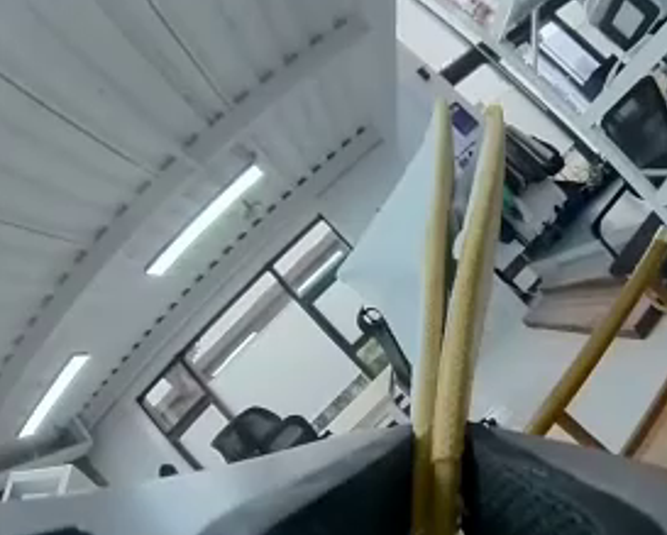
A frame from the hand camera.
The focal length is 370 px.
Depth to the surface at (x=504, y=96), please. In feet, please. 14.2 feet
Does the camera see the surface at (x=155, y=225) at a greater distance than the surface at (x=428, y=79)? no
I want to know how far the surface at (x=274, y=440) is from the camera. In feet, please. 5.1 feet
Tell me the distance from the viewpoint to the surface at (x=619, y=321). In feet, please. 1.2 feet
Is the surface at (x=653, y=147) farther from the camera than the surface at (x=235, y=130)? no
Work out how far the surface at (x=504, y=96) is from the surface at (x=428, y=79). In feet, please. 3.6 feet
